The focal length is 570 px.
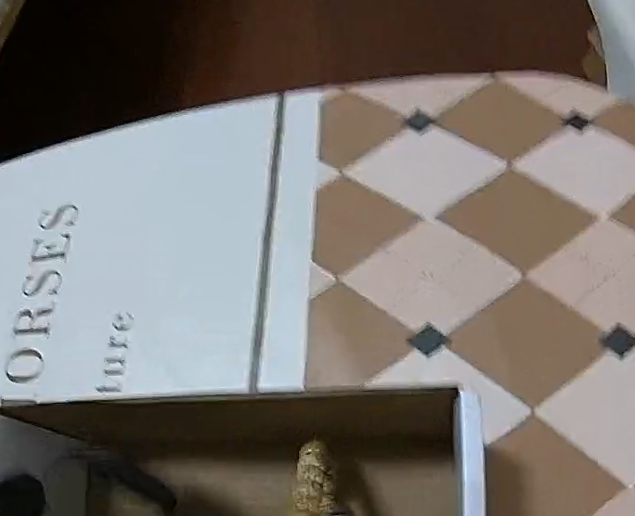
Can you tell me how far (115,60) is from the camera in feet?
3.852

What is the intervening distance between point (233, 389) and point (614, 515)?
17.3 centimetres

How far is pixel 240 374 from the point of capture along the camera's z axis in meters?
0.252

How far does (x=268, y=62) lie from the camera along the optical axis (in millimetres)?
1041

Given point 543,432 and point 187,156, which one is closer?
point 543,432

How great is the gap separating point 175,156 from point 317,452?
19.6 cm

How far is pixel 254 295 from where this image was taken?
269 mm

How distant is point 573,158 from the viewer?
0.873 ft

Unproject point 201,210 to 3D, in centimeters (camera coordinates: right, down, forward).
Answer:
(-6.1, -2.7, 30.2)

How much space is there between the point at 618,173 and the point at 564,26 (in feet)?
2.815

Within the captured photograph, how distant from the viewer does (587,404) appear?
21.0 cm

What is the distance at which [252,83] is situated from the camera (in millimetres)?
1022

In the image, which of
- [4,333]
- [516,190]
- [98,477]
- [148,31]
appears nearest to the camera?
[98,477]

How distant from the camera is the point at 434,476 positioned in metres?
0.207

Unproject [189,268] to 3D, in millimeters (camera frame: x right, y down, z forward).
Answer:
(-64, 4, 286)

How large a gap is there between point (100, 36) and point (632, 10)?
1.115 metres

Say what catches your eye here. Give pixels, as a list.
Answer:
- wooden bead bracelet [316, 488]

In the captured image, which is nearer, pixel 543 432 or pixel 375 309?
pixel 543 432
